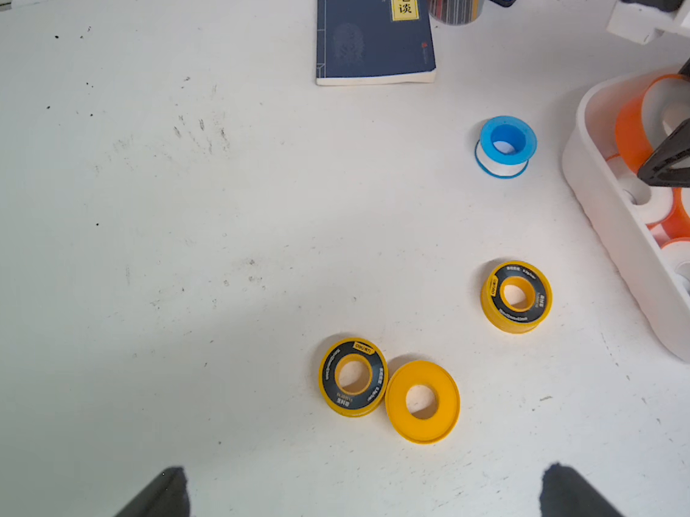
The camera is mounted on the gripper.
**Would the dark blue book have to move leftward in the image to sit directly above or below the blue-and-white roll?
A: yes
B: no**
B

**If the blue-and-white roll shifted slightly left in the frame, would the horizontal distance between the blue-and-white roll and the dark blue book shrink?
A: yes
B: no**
A

